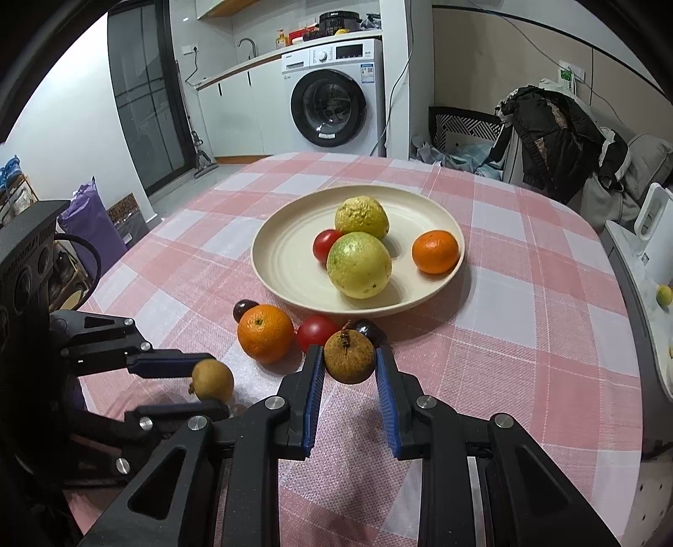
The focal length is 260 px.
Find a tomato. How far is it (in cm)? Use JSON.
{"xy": [316, 329], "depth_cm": 15.9}
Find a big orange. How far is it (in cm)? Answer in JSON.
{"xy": [265, 331], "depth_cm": 15.4}
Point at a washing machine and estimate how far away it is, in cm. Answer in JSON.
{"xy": [335, 95], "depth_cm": 125.4}
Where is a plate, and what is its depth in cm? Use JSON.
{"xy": [286, 264], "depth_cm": 24.0}
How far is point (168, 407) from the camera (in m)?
0.098
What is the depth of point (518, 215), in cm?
28.2
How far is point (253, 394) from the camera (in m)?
0.156
